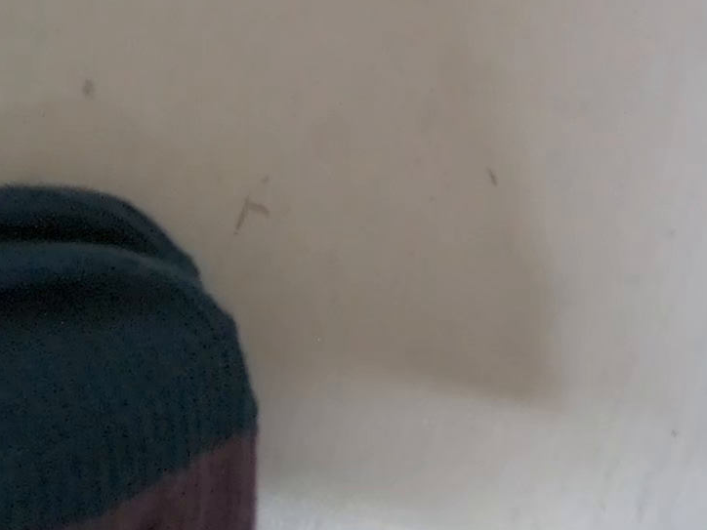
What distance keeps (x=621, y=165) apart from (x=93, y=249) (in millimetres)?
89

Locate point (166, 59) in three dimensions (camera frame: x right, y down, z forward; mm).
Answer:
(-27, -28, 94)

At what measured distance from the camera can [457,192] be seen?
109 millimetres

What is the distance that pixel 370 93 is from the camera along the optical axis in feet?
0.335

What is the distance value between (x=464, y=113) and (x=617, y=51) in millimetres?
29

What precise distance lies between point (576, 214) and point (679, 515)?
0.065m

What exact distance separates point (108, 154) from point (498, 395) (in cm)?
7.7

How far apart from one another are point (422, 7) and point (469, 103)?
0.016 meters

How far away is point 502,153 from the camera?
0.110 m

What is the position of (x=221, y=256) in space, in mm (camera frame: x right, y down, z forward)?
(-21, -2, 102)

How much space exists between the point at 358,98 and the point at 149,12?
0.108 feet

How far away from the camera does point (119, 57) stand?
9.2 centimetres

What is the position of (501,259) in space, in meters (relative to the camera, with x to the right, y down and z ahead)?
(0.026, -0.001, 0.114)

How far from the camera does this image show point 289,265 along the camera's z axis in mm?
105

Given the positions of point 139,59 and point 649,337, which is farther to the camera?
point 649,337

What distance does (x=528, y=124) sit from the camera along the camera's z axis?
0.360 ft

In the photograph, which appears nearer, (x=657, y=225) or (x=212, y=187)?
(x=212, y=187)

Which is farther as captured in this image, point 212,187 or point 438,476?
point 438,476

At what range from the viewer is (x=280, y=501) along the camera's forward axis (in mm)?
113

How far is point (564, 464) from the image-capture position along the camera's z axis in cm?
12.6

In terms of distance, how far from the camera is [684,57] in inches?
4.49
